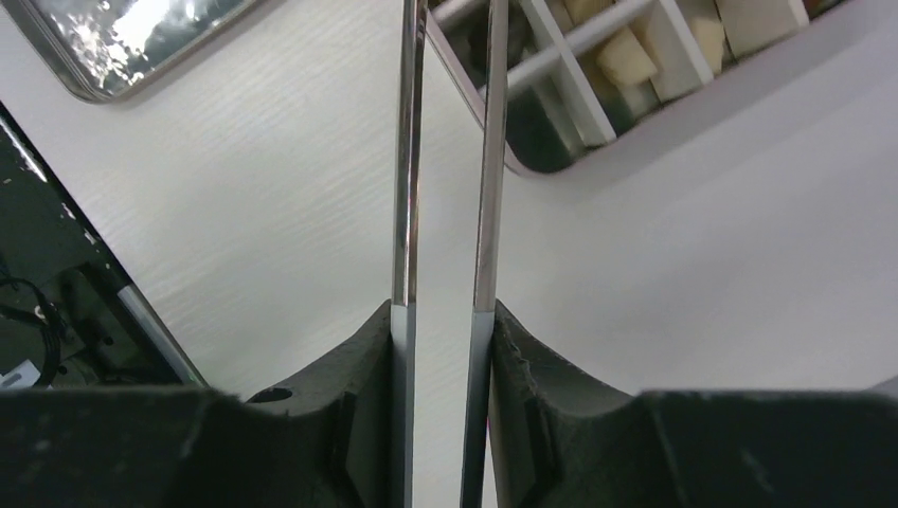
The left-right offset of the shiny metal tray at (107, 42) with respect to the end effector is 19.0 cm left.
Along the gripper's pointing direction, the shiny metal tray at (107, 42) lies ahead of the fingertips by 17.4 cm.
